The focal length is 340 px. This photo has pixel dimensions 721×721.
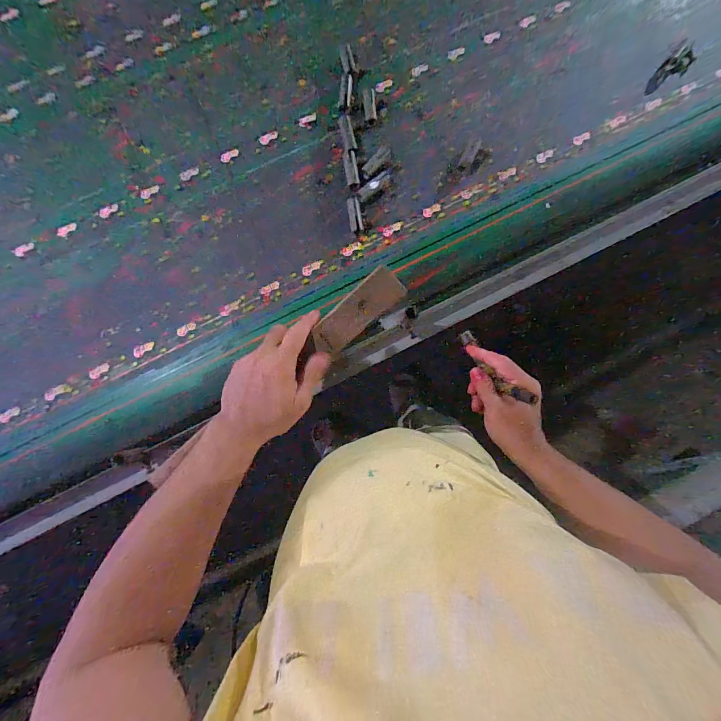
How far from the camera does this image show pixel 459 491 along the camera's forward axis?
324 millimetres

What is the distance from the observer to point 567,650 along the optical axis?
193 mm

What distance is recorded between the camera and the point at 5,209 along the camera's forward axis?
59.6cm

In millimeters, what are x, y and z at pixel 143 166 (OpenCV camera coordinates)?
(-377, -338, 588)

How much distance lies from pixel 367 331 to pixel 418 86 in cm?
45.7

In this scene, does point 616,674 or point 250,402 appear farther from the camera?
point 250,402

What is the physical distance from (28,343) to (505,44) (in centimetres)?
98.9

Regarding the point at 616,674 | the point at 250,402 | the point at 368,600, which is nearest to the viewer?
the point at 616,674

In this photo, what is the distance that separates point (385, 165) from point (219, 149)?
294mm

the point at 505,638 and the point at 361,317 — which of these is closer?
the point at 505,638

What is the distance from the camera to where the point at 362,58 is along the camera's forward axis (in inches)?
23.52

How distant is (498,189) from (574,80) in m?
0.247

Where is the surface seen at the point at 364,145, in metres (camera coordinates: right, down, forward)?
(0.007, -0.366, 0.575)

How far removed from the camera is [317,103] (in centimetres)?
59.7

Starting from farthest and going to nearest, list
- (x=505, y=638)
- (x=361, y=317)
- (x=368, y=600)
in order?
(x=361, y=317) → (x=368, y=600) → (x=505, y=638)

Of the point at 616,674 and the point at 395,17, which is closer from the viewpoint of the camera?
the point at 616,674

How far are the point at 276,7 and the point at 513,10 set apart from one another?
1.431 feet

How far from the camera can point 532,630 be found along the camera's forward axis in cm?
20.8

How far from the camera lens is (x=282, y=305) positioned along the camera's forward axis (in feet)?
1.823

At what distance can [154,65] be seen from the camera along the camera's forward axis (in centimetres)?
61.3

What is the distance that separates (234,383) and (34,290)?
19.06 inches

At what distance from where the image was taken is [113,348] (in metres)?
0.542

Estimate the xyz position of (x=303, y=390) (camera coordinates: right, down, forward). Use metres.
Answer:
(-0.067, 0.035, 0.394)
